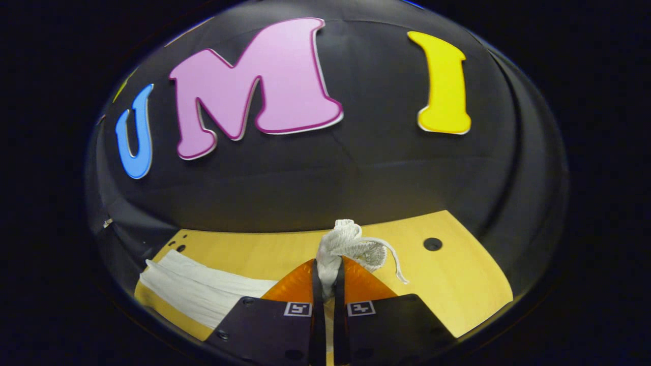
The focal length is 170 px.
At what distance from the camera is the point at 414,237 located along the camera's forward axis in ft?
1.246

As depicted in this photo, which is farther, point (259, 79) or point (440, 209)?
point (440, 209)

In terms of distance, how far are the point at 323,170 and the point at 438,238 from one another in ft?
1.215

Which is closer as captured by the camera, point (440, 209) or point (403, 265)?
point (403, 265)

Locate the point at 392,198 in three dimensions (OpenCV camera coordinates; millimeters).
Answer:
(171, 34, 397)

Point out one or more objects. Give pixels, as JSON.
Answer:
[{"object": "legs", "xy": [198, 290]}, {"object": "bunched waist", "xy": [346, 244]}]

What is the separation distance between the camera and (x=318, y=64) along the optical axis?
0.687 ft

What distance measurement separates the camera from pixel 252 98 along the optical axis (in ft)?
0.777

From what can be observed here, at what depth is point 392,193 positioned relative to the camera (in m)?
0.387

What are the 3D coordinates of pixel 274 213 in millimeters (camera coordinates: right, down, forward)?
(-138, 79, 416)

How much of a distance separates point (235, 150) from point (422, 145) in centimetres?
40.7

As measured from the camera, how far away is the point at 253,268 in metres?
0.354

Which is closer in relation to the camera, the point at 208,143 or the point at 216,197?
the point at 208,143

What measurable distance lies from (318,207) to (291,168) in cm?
13.6

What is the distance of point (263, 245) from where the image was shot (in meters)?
0.436

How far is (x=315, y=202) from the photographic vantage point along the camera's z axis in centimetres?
39.5

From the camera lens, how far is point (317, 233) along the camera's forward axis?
0.460m
